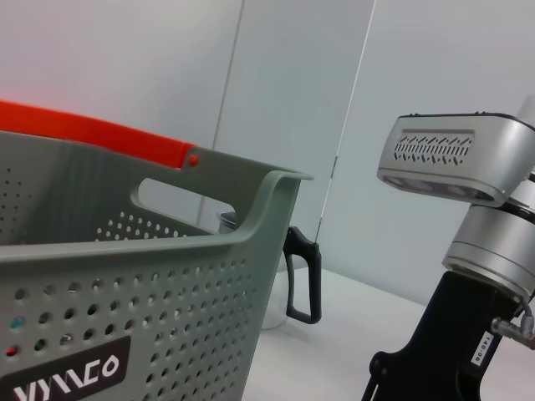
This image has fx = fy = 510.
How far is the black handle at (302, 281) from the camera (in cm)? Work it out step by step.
Actual size ≈ 10.2 cm
Opposite edges: (301, 233), (303, 321)
Size in the image = sqrt((303 - 301)^2 + (321 - 233)^2) = 88 px
Distance = focal length * actual size / size in the image = 510 * 10.2 / 88 = 59.1 cm
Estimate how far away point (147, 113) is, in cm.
52.9
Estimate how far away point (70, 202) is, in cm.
45.0
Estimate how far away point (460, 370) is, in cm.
29.7
